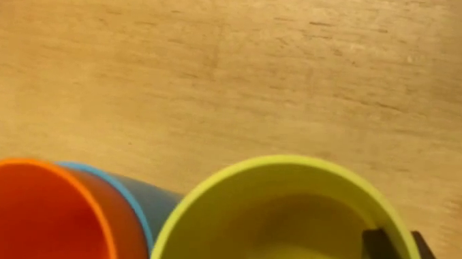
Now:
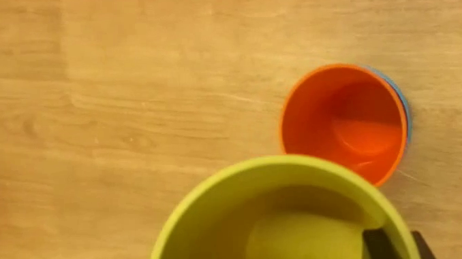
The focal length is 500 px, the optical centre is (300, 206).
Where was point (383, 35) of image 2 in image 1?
[203, 136]
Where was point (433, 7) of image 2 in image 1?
[269, 112]
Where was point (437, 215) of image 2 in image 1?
out of view
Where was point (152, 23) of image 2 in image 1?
out of view
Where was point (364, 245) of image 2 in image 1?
on the gripper
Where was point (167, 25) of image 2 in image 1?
out of view
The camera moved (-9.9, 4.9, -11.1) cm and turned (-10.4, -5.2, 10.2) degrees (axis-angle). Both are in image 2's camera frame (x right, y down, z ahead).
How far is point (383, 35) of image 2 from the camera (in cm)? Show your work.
Match in image 1: (203, 136)
Lens distortion: small
With the camera's turn undone = (203, 136) rotated by (10.4, 5.2, -10.2) degrees = (227, 57)
Parallax in x = 227 - 383 = -156 px
Pixels from centre = 227 - 300 = -73 px
Depth = (focal length · move right - pixels from centre · move ahead) / parallax = (500 · (-9.9) - (-73) · (-11.1)) / (-156) = (-4950 - 810.3) / (-156) = -5760.3 / (-156) = 36.9 cm
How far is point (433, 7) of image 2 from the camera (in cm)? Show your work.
Match in image 1: (269, 112)
Lens distortion: small
With the camera's turn undone = (269, 112) rotated by (10.4, 5.2, -10.2) degrees = (289, 18)
Parallax in x = 289 - 433 = -144 px
Pixels from centre = 289 - 300 = -11 px
Depth = (focal length · move right - pixels from centre · move ahead) / parallax = (500 · (-9.9) - (-11) · (-11.1)) / (-144) = (-4950 - 122.1) / (-144) = -5072.1 / (-144) = 35.2 cm
